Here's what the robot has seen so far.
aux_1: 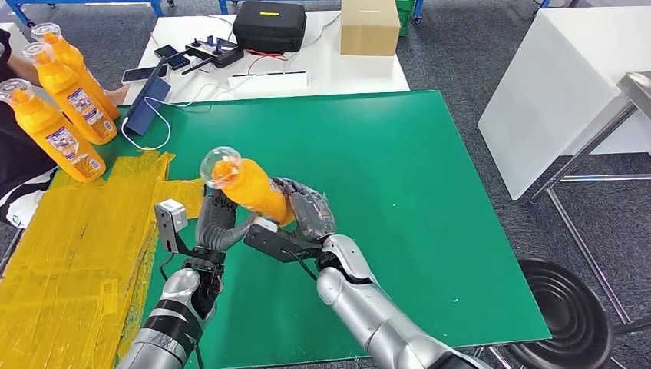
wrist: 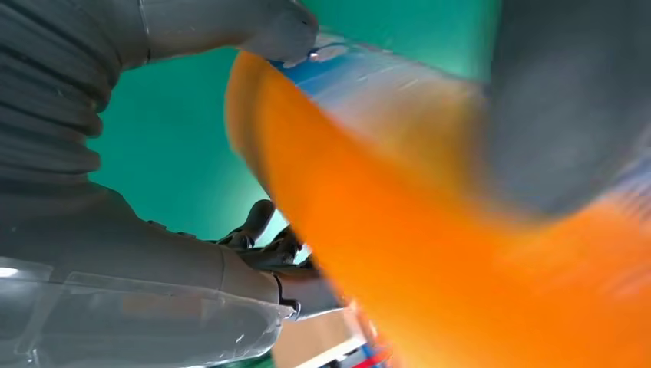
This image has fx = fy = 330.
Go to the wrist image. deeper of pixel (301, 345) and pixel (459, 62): pixel (301, 345)
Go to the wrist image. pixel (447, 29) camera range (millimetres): 331
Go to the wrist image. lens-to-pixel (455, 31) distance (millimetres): 335
